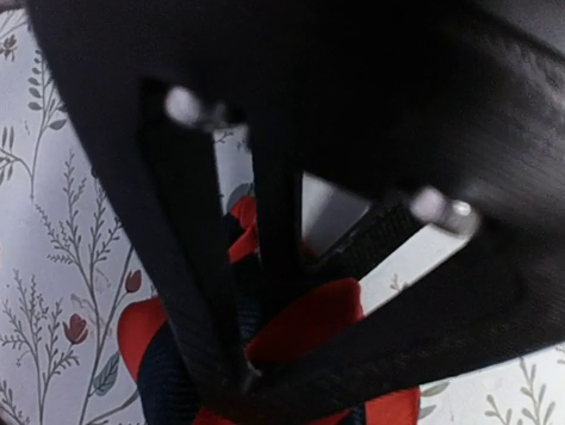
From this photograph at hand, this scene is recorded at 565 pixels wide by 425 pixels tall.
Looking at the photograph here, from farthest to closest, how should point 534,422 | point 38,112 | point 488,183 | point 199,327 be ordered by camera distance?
point 38,112 > point 534,422 > point 199,327 > point 488,183

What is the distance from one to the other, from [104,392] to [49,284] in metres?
0.04

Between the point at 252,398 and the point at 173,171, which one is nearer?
the point at 173,171

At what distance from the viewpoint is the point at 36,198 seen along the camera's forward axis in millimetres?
142

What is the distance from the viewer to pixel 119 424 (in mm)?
119

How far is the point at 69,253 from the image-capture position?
5.27 inches

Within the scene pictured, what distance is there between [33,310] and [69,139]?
0.224 feet

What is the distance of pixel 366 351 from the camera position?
0.161 feet

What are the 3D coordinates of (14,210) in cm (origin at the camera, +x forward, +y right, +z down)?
(14.4, -11.1, -0.2)

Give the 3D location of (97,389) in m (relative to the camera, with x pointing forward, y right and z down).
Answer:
(0.123, -0.065, 0.061)

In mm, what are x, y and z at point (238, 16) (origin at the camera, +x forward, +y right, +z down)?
(24, -3, -13)

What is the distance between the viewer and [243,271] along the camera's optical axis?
10.6cm

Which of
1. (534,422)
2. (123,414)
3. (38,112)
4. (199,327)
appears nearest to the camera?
(199,327)

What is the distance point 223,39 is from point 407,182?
1.7cm

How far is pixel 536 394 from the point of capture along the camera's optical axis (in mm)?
94

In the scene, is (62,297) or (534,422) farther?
(62,297)

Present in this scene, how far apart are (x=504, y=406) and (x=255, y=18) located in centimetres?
11.9

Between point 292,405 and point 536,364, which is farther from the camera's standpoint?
point 536,364

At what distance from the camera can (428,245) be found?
10.9 cm

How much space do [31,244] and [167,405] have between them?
4.07 inches

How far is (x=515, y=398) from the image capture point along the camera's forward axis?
3.77 inches

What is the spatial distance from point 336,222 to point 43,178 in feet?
0.38

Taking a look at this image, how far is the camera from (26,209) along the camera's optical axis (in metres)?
0.14
